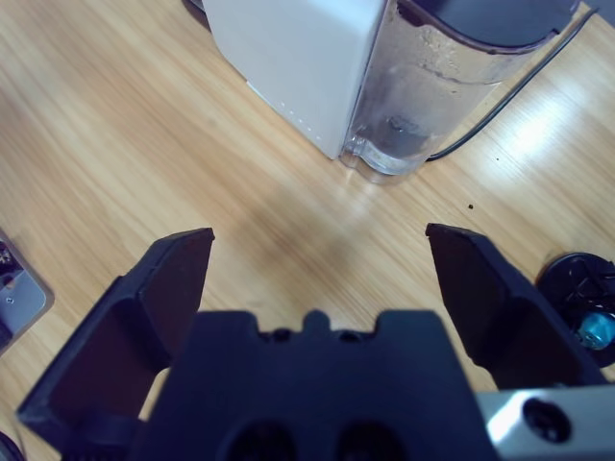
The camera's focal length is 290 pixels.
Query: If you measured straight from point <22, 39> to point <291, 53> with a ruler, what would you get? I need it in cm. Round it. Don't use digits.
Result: Thirty-three centimetres.
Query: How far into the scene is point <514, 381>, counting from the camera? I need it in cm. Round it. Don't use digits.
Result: Eight centimetres.
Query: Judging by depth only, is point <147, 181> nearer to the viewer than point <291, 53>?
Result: No.
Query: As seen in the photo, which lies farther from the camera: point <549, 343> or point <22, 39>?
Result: Point <22, 39>.
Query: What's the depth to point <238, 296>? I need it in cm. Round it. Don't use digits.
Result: Twenty-six centimetres.
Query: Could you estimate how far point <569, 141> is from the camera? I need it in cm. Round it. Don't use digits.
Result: Thirty-one centimetres.
